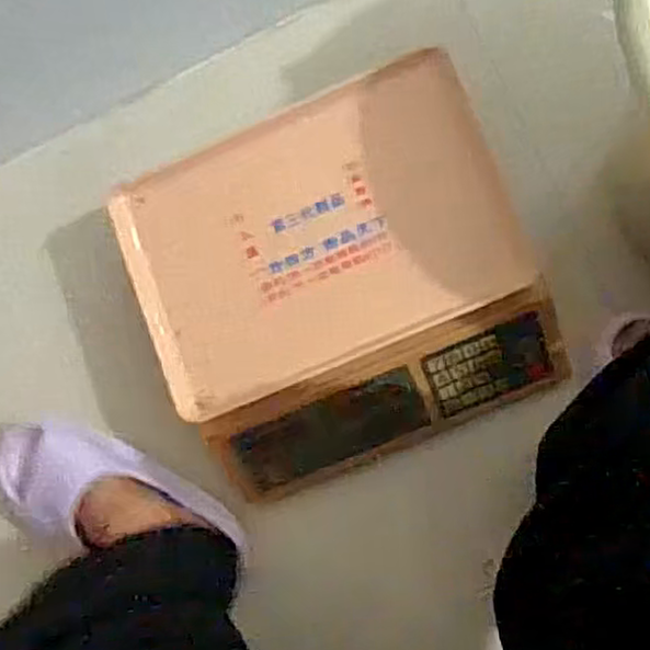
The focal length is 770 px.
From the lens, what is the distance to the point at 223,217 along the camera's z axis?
699 millimetres

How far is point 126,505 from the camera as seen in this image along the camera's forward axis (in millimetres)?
675

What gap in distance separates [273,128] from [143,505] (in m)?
0.352

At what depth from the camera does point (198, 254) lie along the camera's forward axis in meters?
0.696

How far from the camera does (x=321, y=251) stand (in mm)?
681

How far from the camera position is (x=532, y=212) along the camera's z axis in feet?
2.568

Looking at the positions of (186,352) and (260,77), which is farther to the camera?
(260,77)

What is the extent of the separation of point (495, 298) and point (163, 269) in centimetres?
28.9

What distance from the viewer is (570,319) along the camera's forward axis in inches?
29.89

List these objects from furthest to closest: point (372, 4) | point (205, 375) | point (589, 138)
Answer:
point (372, 4) → point (589, 138) → point (205, 375)

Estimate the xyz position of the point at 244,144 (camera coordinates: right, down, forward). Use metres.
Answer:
(-0.068, -0.156, 0.714)

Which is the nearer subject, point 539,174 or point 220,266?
point 220,266

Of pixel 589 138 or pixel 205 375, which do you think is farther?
pixel 589 138

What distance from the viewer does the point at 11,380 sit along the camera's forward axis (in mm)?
945

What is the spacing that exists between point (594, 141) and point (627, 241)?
3.95 inches

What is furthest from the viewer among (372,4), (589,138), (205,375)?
(372,4)

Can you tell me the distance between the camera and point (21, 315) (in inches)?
37.36

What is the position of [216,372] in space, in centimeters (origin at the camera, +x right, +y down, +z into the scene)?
(-9.2, 4.3, 67.6)

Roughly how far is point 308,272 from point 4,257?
0.444 metres

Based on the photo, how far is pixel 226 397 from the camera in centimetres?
67.5

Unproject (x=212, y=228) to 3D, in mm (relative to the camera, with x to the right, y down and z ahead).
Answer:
(-96, -81, 698)

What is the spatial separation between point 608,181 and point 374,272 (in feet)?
0.836

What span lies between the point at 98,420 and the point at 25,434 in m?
0.074
